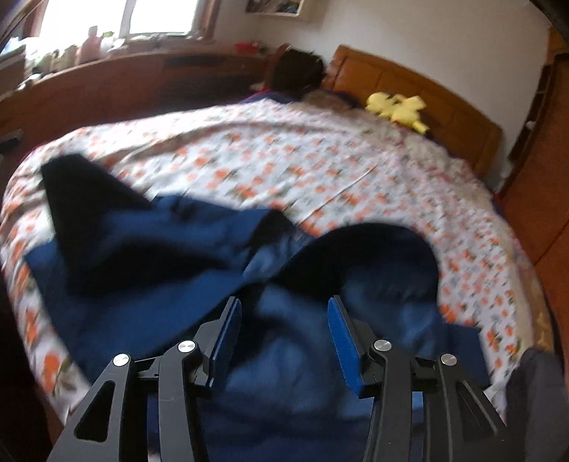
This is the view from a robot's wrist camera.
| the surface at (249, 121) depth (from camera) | 64.1 cm. |
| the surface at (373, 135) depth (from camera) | 111.1 cm. |
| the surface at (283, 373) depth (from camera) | 15.5 cm. |
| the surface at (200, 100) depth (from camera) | 128.5 cm. |
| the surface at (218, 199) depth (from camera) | 37.1 cm. |
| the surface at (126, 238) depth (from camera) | 18.4 cm. |
